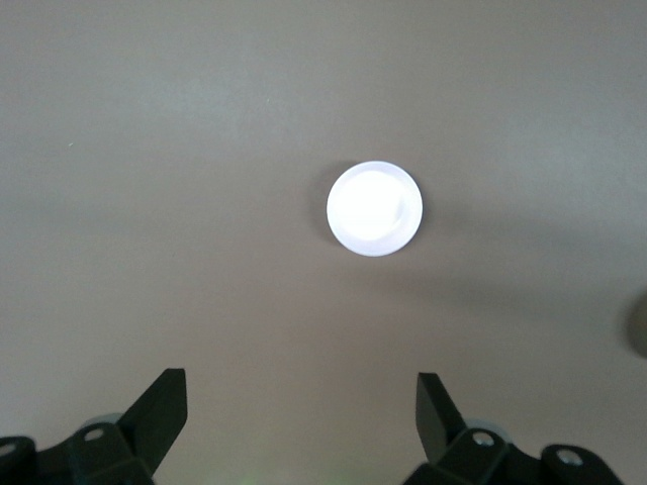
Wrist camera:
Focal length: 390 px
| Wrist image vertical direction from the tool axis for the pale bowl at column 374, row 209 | up |
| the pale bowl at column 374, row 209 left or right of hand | right |
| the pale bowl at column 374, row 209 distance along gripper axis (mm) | 366 |
